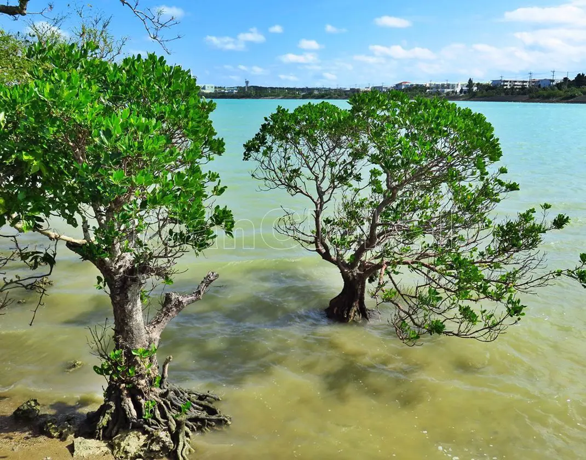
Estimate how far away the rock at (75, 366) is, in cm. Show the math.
Opposite edges: (65, 369), (83, 362)
Physical span ≈ 34.6 cm
Span in pixels = √((83 − 65)² + (369 − 362)²) = 19 px
Focal length ≈ 440 px
Depth = focal length × physical span ÷ span in pixels = 440 × 34.6 ÷ 19 = 801.3 cm
